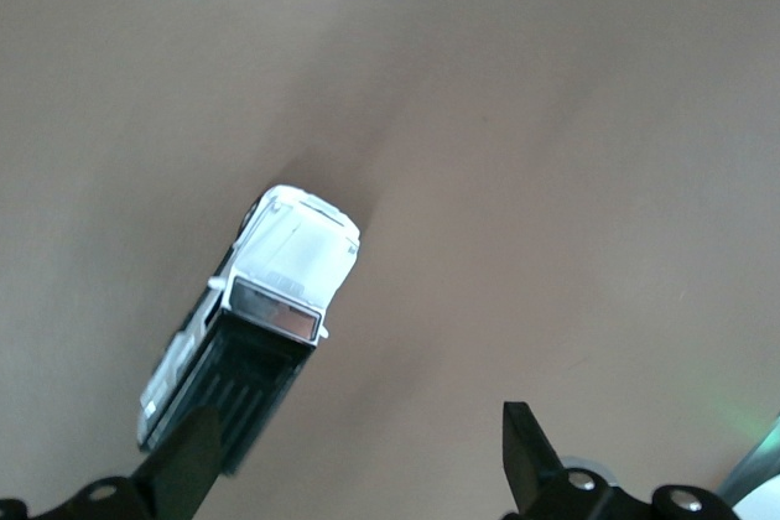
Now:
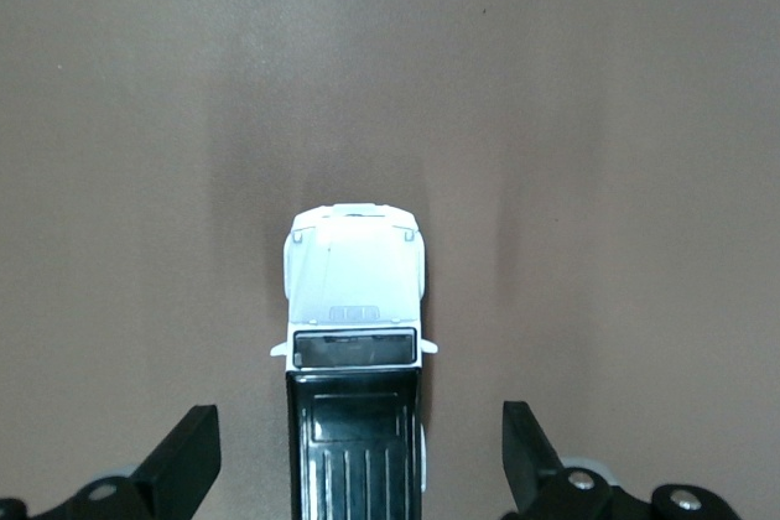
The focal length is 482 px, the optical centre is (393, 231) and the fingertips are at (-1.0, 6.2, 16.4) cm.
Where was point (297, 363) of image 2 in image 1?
[231, 302]
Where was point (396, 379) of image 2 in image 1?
[296, 348]
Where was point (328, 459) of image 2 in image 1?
[216, 379]
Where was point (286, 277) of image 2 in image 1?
[247, 230]
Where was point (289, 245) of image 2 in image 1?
[264, 208]
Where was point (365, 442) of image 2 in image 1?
[249, 380]
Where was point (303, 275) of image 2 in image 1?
[264, 238]
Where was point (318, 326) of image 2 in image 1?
[254, 279]
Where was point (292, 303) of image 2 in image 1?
[243, 253]
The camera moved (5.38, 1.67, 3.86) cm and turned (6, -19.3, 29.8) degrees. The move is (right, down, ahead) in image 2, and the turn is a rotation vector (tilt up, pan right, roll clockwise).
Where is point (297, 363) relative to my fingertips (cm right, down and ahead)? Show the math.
Match in image 1: (231, 302)
Lens distortion: small
Without the rotation = (231, 302) rotated by (-6, 19.3, -29.8) degrees = (458, 379)
Parallax in x = 458 - 297 = 161 px
Pixels from centre = 458 - 393 = 65 px
Depth = (focal length * move right - pixels from centre * move ahead) / parallax = (482 * 5.38 - 65 * 3.86) / 161 = (2593.16 - 250.9) / 161 = 2342.26 / 161 = 14.5 cm
Right of the camera = (x - centre x) * depth / focal length = (297 - 393) * 14.5 / 482 = -2.9 cm
Down from the camera = (y - centre y) * depth / focal length = (363 - 231) * 14.5 / 482 = 4.0 cm
From the fingertips = (right, down, depth) - fingertips = (-2.9, 4.0, 14.5) - (-1.0, 6.2, 16.4) = (-1.9, -2.2, -1.9) cm
Between the fingers? no
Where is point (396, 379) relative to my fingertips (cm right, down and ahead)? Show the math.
Match in image 1: (296, 348)
Lens distortion: small
Without the rotation = (296, 348) rotated by (-6, 19.3, -29.8) degrees = (540, 395)
Parallax in x = 540 - 396 = 144 px
Pixels from centre = 540 - 393 = 147 px
Depth = (focal length * move right - pixels from centre * move ahead) / parallax = (482 * 5.38 - 147 * 3.86) / 144 = (2593.16 - 567.42) / 144 = 2025.74 / 144 = 14.1 cm
Right of the camera = (x - centre x) * depth / focal length = (396 - 393) * 14.1 / 482 = 0.1 cm
Down from the camera = (y - centre y) * depth / focal length = (379 - 231) * 14.1 / 482 = 4.3 cm
From the fingertips = (right, down, depth) - fingertips = (0.1, 4.3, 14.1) - (-1.0, 6.2, 16.4) = (1.1, -1.9, -2.3) cm
Between the fingers? no
